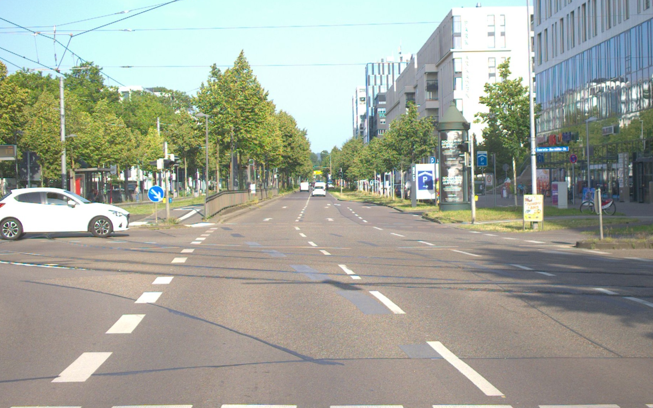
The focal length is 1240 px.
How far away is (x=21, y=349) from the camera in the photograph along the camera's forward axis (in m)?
11.1

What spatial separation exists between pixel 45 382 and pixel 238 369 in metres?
1.52

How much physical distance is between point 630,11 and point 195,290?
66.9 meters

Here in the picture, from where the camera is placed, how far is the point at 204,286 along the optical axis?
17652 mm

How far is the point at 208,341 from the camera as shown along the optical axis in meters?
11.6

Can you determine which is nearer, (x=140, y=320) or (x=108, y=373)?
(x=108, y=373)

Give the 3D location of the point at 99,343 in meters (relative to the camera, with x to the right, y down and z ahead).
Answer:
(-2.11, 1.29, 11.50)

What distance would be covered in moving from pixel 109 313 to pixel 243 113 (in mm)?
52666

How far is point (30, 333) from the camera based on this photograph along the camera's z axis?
40.5 ft

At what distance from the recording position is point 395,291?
650 inches

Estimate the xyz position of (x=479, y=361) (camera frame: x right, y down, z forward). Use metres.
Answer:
(1.27, 1.30, 10.30)

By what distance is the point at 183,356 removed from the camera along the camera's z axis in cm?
1075

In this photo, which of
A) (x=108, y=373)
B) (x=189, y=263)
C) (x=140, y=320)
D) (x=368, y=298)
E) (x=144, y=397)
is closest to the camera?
(x=144, y=397)

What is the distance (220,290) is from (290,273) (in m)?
3.09

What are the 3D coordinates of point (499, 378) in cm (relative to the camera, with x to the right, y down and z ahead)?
(132, 131, 937)

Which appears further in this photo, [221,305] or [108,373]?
[221,305]

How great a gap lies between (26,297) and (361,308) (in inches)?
182

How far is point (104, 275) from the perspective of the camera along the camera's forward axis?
789 inches

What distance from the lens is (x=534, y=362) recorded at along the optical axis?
10.2m

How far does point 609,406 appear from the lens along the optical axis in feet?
27.2

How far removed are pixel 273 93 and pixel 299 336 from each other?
64081 mm

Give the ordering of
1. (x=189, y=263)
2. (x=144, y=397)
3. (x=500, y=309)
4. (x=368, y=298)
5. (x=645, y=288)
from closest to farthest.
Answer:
(x=144, y=397) → (x=500, y=309) → (x=368, y=298) → (x=645, y=288) → (x=189, y=263)

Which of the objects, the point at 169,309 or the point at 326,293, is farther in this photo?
the point at 326,293
